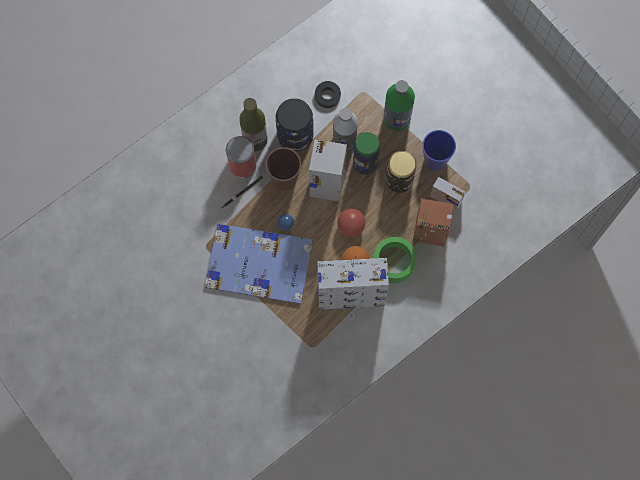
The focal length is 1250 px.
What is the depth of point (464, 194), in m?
2.920
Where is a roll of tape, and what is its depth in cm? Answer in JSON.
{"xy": [403, 246], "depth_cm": 292.1}
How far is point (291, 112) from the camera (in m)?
2.897
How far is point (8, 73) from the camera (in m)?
3.918
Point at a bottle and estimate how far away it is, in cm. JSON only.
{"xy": [345, 127], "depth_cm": 289.1}
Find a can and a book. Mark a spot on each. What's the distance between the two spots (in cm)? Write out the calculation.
Can: at (241, 156), depth ≈ 288.5 cm
Book: at (259, 263), depth ≈ 293.0 cm
Offset across the image ≈ 25.1 cm
Depth offset = 293.0 - 288.5 = 4.5 cm
Total distance = √(offset across the image² + depth offset²) = √(25.1² + 4.5²) = 25.5 cm
